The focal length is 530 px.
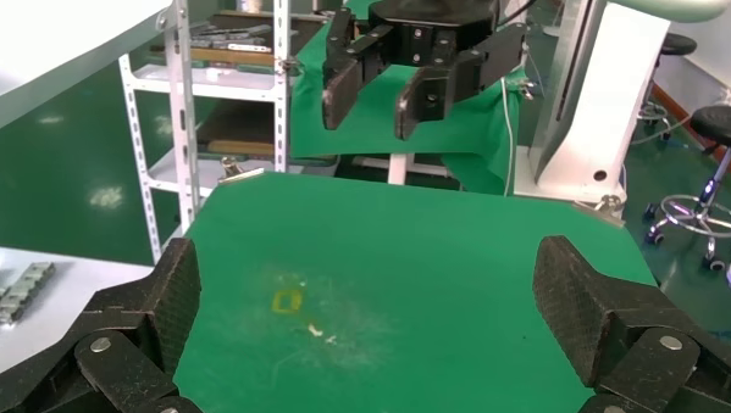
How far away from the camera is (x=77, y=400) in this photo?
0.093m

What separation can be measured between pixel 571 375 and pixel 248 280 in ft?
1.139

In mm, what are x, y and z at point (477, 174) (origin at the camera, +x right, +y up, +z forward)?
(297, 84, 1448)

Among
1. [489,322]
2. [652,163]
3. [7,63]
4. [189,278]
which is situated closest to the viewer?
[189,278]

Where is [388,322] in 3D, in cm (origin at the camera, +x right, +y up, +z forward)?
(2.3, -12.2, 56.0)

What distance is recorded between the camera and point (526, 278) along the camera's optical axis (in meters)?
0.645

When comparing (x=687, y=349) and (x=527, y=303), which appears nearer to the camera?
(x=687, y=349)

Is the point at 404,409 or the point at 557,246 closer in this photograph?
the point at 557,246

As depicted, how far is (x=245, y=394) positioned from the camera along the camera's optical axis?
18.26 inches

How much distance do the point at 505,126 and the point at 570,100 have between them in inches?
28.59

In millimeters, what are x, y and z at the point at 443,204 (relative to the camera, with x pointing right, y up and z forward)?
(109, 3, 766)

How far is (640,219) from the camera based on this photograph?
237.2 cm

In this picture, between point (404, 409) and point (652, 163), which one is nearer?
point (404, 409)

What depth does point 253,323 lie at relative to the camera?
53.5 centimetres

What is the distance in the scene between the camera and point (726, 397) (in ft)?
0.328

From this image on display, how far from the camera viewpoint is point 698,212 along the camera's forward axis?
2306mm

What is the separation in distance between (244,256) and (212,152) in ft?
3.508

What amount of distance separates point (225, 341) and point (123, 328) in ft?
1.396

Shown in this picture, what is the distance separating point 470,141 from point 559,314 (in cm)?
127.3

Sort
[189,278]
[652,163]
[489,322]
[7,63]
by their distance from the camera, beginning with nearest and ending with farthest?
[189,278] → [7,63] → [489,322] → [652,163]

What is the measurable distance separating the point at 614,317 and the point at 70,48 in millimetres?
469

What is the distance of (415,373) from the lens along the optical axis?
50.7cm

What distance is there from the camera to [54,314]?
2.118 ft
